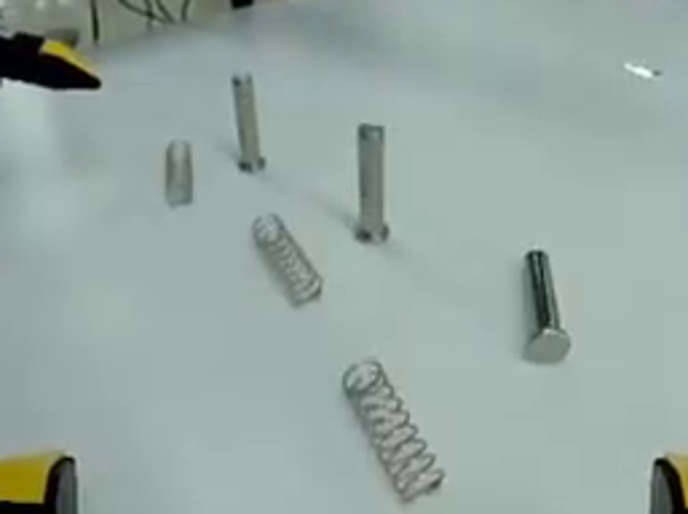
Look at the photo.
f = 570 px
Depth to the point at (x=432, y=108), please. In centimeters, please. Approx. 40.8 centimeters.
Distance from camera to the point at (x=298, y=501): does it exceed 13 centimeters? Yes.
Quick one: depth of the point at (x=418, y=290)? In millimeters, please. Approx. 247 millimeters.
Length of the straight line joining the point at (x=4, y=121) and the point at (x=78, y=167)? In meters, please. Approx. 0.163 meters.
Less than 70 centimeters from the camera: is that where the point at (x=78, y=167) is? Yes.
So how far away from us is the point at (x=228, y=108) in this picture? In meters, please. Approx. 0.420 meters.
